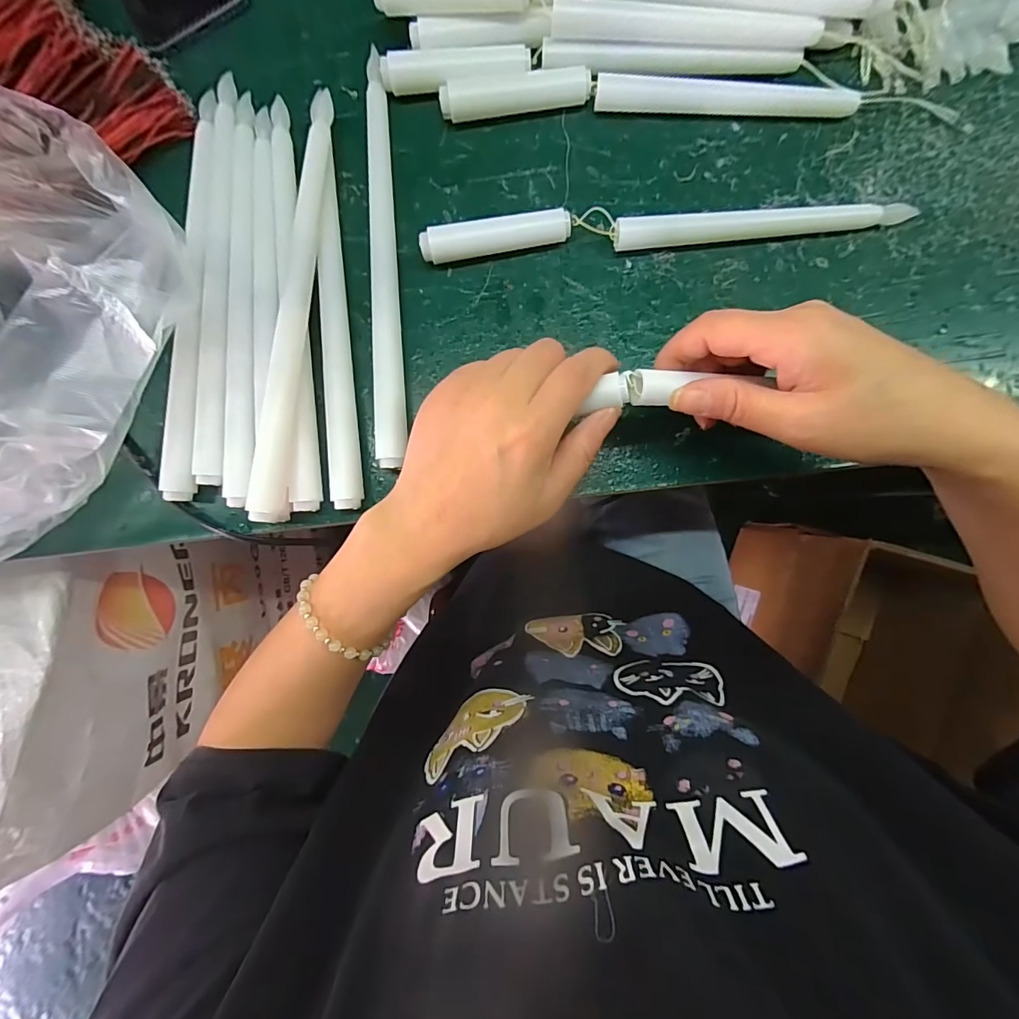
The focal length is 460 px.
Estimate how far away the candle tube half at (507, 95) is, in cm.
27.0
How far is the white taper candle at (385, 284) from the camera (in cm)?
27.8
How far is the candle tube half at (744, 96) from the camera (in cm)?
26.5
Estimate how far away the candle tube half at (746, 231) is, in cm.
26.6
